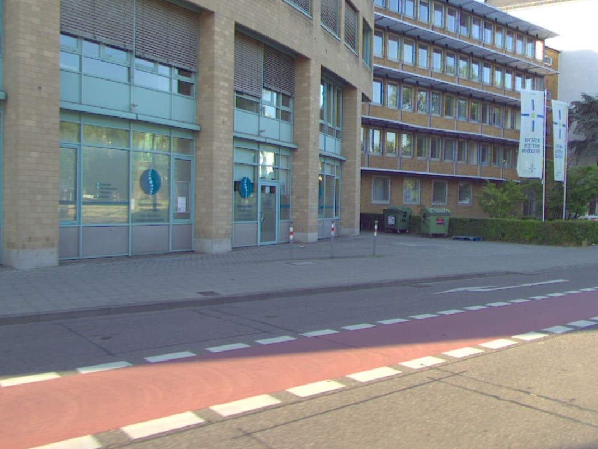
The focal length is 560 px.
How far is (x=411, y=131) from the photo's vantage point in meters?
38.0

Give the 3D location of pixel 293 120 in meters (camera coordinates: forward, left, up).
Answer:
(21.13, 0.17, 3.80)

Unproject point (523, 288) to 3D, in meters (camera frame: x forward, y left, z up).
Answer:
(11.93, -4.90, -1.33)

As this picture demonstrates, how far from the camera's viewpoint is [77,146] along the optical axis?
44.7 ft

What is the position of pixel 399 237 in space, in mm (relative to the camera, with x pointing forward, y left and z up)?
(25370, -4631, -592)

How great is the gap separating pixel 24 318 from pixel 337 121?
19.9 meters

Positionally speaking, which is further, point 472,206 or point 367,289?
point 472,206

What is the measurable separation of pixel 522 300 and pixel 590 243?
1710cm

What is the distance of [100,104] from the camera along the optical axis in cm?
1405

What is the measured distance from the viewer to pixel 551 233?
24.1 m

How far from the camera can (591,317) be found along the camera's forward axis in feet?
27.0

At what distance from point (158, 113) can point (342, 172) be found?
12256mm

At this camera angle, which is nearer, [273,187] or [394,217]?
[273,187]

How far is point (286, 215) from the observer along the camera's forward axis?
842 inches

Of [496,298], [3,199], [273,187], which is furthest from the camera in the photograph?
[273,187]

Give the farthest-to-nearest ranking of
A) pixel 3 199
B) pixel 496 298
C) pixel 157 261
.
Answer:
pixel 157 261, pixel 3 199, pixel 496 298

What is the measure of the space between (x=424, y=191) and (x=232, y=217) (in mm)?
23759

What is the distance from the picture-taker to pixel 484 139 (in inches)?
1678

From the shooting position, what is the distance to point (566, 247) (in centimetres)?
2236

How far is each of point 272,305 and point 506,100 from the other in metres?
40.2

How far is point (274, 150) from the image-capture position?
66.0ft

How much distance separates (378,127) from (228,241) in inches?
872

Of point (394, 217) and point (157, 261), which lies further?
point (394, 217)
